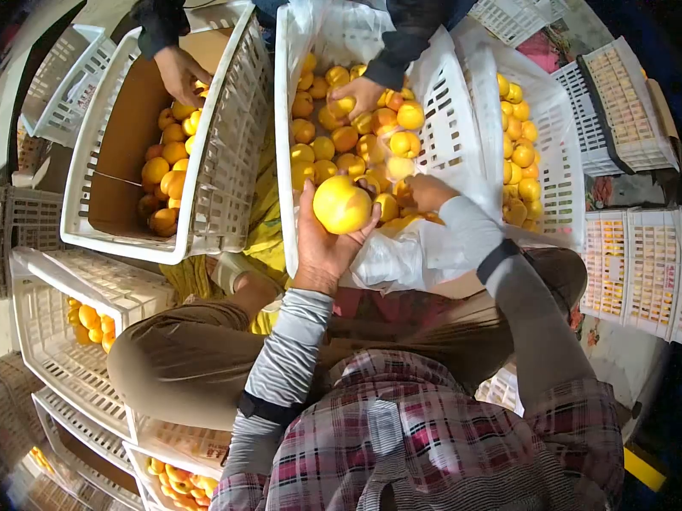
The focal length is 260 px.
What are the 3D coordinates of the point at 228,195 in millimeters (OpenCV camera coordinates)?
(-212, -116, 457)

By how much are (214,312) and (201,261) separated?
0.30m

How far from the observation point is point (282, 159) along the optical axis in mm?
329

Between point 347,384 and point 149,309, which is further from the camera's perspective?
point 149,309

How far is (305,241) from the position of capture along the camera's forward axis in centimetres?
31.1

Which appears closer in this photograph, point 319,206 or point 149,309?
point 319,206

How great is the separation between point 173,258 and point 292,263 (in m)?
0.17

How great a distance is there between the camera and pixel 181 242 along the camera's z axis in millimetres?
306

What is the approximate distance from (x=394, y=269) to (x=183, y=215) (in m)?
0.30

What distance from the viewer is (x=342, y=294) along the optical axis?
0.66m

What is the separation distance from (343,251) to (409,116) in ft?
1.30

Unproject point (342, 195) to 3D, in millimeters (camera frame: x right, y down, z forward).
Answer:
(2, -67, 285)

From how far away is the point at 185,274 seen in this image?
1.902ft

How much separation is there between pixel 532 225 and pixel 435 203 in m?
0.43

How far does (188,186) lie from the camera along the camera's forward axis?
11.85 inches

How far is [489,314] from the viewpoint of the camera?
381 mm

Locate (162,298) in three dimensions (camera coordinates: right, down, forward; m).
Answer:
(-0.408, 0.096, 0.492)

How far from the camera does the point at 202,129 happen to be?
0.29 meters

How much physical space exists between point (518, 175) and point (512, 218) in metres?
0.14

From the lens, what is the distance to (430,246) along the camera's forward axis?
0.39 meters
